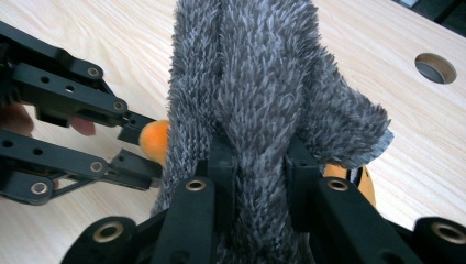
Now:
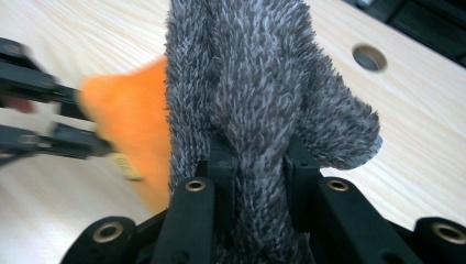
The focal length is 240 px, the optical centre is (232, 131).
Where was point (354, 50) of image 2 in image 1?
[415, 59]
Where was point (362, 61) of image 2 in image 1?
[422, 70]
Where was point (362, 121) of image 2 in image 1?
moved
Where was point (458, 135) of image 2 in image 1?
out of view
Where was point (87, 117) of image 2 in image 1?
moved
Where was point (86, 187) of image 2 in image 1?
[143, 197]
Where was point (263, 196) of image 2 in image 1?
moved
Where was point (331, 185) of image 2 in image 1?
on the gripper
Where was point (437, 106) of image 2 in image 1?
out of view
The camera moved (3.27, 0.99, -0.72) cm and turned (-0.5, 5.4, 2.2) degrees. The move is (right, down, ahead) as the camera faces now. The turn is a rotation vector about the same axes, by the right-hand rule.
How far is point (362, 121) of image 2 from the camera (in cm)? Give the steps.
Match in image 1: it moved, so can't triangulate
Estimated depth ≈ 10.3 cm
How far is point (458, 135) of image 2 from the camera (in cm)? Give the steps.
Match in image 1: out of view, so can't triangulate
Estimated depth ≈ 28.7 cm
